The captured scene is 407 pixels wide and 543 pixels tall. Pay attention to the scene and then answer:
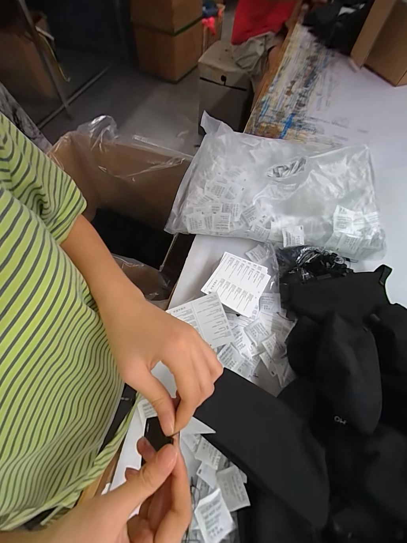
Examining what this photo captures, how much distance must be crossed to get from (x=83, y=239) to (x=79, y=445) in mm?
240

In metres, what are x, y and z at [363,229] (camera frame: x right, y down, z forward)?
(0.332, -0.086, 0.487)

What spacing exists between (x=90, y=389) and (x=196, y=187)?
0.451 meters

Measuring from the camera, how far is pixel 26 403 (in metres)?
0.186

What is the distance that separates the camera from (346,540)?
0.264m

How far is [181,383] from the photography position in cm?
19.1

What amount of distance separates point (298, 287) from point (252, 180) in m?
0.260

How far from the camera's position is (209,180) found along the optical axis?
0.541 metres

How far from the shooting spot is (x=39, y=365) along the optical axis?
0.191m

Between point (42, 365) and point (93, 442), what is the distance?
145 mm

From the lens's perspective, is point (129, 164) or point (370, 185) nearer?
point (370, 185)

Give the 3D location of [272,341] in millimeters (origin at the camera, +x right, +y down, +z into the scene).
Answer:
(123, 124, 419)

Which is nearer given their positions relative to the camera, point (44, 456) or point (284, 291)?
point (44, 456)

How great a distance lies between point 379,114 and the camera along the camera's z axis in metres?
0.905

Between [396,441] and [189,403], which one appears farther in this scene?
[396,441]

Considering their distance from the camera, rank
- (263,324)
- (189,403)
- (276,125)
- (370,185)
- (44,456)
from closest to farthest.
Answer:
(189,403), (44,456), (263,324), (370,185), (276,125)

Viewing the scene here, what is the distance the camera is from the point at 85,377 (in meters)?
0.242

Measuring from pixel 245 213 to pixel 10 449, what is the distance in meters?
0.471

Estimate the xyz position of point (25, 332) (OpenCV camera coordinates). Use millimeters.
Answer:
(-134, 46, 176)

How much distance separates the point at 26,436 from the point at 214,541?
0.268 meters

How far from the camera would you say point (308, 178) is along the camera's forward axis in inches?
21.02

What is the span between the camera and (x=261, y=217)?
49.2 cm

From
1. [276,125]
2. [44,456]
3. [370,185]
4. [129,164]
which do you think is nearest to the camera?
[44,456]
